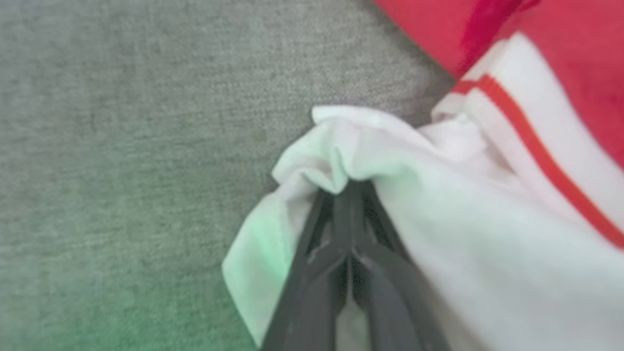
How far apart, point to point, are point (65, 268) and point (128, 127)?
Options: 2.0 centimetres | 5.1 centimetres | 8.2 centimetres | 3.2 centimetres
3.2 centimetres
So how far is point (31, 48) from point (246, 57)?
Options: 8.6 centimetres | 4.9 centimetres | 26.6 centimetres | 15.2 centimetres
4.9 centimetres
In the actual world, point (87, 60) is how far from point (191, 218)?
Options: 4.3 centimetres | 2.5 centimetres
4.3 centimetres
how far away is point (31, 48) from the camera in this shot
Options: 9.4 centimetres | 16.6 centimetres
9.4 centimetres
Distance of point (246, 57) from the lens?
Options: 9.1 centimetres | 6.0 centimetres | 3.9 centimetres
9.1 centimetres
